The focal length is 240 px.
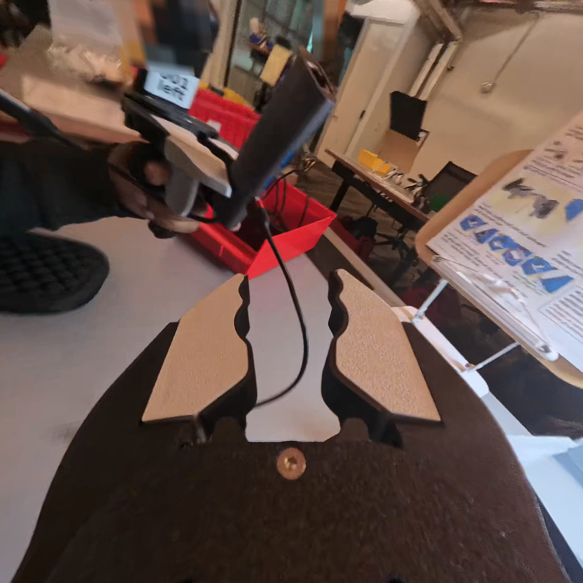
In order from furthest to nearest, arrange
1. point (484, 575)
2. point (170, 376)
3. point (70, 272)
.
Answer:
1. point (70, 272)
2. point (170, 376)
3. point (484, 575)

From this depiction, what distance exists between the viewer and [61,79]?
0.690 metres

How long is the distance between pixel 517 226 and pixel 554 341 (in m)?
0.179

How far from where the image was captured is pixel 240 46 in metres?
3.813

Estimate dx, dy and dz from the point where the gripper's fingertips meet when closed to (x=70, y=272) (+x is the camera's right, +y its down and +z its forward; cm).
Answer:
(-27.0, -1.5, 15.6)

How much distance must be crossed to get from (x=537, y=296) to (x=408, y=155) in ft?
6.187

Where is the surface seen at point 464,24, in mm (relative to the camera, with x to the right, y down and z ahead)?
(2670, -4112, 3770)

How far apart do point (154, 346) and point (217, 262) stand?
0.386 meters

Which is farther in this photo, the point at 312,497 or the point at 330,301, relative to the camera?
the point at 330,301

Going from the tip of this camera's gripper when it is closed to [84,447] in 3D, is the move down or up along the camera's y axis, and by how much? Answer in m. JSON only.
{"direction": "down", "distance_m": 0.044}

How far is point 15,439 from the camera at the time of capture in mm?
195

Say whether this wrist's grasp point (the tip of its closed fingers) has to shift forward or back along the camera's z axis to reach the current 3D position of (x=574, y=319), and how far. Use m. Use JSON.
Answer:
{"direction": "forward", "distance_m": 0.183}

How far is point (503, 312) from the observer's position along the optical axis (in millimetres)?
358

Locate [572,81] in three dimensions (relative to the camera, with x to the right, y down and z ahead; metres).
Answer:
(3.426, -2.564, 2.982)

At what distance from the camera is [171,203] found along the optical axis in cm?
19.6

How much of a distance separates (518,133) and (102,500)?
5.105 metres

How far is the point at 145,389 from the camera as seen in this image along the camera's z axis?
68mm

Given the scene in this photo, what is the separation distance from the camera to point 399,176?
86.90 inches

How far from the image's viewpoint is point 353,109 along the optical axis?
4858 millimetres

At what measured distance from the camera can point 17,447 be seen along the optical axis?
0.192 metres

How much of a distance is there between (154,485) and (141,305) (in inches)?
13.03

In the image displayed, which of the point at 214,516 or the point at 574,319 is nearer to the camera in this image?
the point at 214,516

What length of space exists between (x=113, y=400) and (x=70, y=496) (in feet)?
0.069

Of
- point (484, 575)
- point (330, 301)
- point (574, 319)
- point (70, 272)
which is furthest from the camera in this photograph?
point (574, 319)

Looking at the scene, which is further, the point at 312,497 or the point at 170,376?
the point at 170,376

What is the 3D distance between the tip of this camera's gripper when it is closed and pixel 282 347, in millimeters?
242

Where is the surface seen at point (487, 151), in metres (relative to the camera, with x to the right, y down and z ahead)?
(2.924, -2.085, 3.655)
